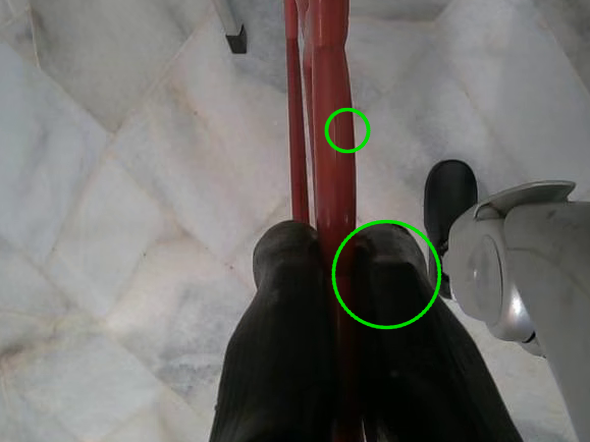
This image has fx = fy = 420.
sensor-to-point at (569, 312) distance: 16.7 cm.
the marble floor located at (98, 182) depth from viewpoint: 68.8 cm.
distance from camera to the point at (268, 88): 60.4 cm.
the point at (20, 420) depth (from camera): 83.4 cm.
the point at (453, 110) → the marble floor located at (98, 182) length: 56.7 cm.
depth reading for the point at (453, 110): 55.9 cm.
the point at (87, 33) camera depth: 64.6 cm.
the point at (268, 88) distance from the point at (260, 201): 16.8 cm.
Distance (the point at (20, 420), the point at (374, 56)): 95.2 cm.
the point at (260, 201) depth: 63.7 cm.
